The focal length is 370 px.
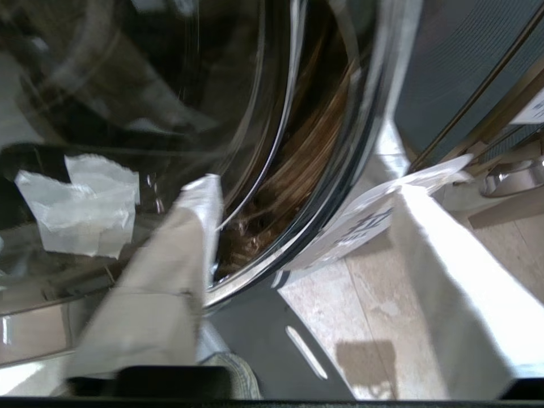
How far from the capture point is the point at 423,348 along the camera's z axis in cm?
82.6

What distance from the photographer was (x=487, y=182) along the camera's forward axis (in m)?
0.51

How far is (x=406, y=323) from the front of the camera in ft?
2.76

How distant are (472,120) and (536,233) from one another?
43.85 inches

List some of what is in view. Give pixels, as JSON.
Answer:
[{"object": "grey laundry basket", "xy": [263, 334]}]

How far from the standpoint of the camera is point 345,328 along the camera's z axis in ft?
2.55

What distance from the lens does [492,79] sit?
10.92 inches

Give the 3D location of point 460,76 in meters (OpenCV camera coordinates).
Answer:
(0.143, -0.098, 0.278)

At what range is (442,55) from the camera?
0.27 metres

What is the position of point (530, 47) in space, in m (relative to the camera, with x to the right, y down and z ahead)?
(0.178, -0.108, 0.250)

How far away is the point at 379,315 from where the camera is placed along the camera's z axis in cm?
82.4

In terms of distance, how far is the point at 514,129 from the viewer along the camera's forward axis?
34.5 cm
